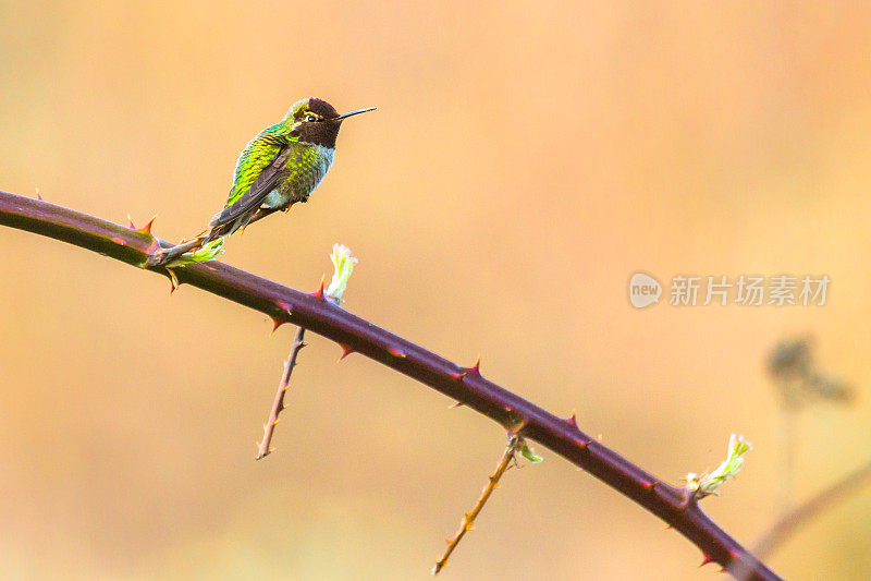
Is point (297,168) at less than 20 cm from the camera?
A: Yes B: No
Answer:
B
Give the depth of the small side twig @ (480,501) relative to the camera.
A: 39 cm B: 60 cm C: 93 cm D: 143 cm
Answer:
A
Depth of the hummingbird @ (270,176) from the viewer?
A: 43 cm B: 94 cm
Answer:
A
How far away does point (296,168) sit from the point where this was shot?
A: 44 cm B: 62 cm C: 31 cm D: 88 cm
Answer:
A
